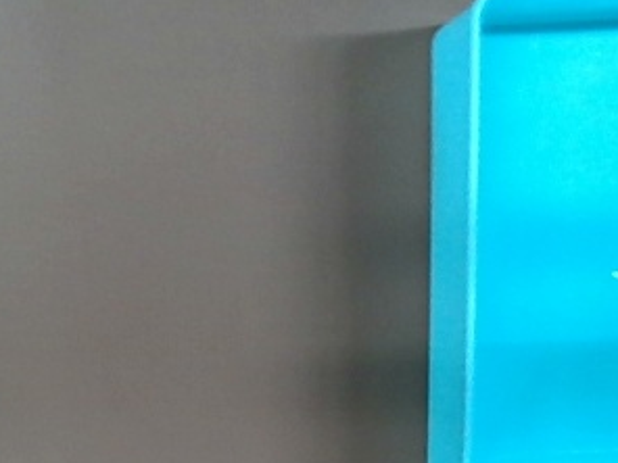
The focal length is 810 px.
Operator: What's the range from the camera to the blue bin seen at x=447, y=305? (Unit: cm) Roughly is fine. Spell it out.
Robot: Forty-four centimetres
Operator: How far apart are the blue bin seen at x=447, y=305 and the point at x=15, y=130 in real space, point to point? (Unit: cm) Roughly is fine. Spell it out.
Robot: Twenty-six centimetres
Operator: The point at x=101, y=355: more than 90 centimetres from the lens or not?
Robot: No
Operator: The point at x=15, y=130: less than 110 centimetres from camera?
Robot: Yes
Operator: What distance is the point at x=274, y=7 from the camera at? (Unit: cm) Roughly is fine. Spell it out.
Robot: Forty-six centimetres
